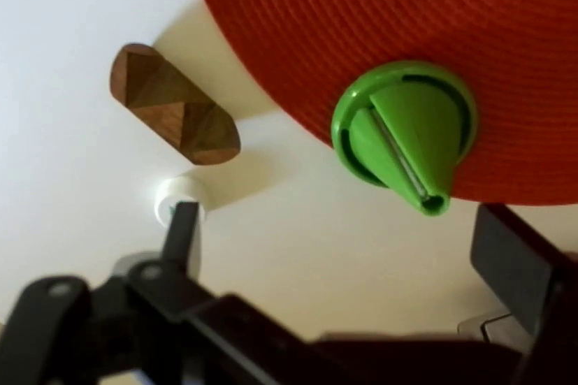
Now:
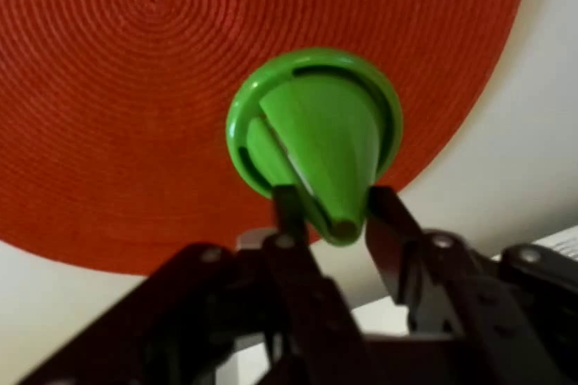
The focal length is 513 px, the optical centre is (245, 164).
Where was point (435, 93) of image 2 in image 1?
out of view
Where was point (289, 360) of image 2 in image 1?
on the gripper
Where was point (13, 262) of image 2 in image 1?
[376, 193]
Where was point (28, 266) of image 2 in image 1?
[391, 198]
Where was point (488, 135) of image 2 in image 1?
out of view
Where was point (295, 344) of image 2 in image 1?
on the gripper
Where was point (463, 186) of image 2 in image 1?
out of view
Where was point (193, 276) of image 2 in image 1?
on the gripper
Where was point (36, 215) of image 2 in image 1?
hidden
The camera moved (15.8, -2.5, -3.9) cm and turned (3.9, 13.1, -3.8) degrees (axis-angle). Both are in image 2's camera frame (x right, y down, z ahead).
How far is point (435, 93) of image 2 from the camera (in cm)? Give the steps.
Same point in image 1: out of view, so can't triangulate
Depth ≈ 30.0 cm
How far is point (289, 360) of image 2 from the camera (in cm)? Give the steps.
Same point in image 1: it moves with the camera, so can't triangulate
Depth ≈ 8.9 cm
